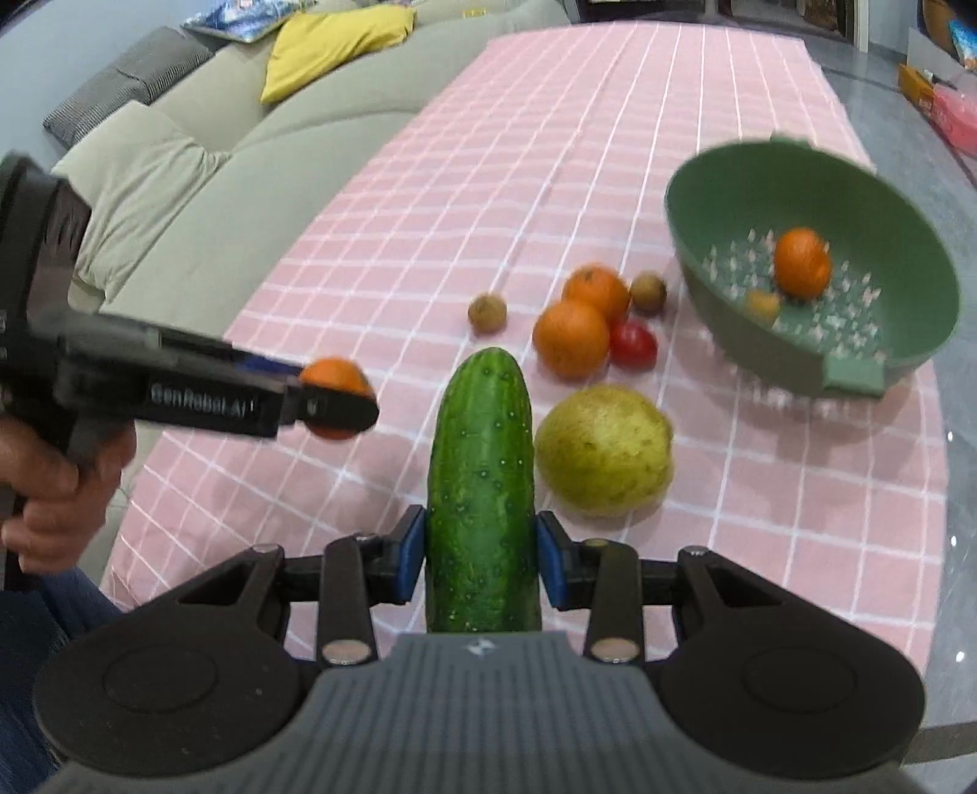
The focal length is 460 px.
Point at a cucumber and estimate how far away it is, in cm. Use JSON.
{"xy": [483, 575], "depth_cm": 11.1}
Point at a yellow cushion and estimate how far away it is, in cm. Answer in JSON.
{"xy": [313, 42], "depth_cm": 92.4}
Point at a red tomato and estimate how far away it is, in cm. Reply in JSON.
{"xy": [632, 342], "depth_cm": 26.0}
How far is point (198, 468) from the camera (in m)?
0.35
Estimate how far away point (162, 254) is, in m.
0.63
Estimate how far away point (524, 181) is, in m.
0.41
